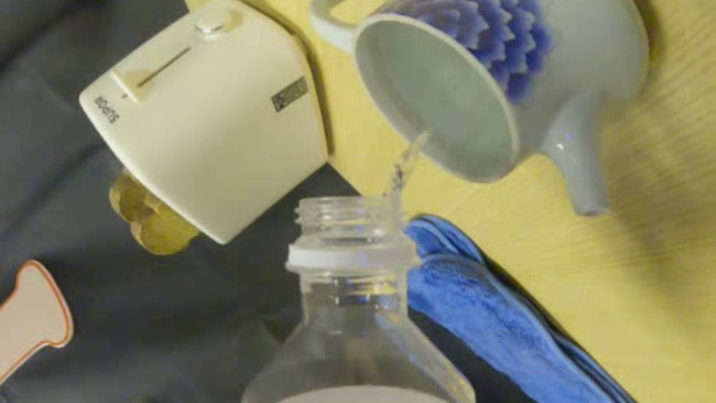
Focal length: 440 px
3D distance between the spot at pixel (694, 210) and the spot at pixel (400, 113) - 13cm.
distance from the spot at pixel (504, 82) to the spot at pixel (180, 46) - 27cm.
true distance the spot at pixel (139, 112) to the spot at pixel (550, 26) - 26cm.
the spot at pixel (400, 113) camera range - 12cm.
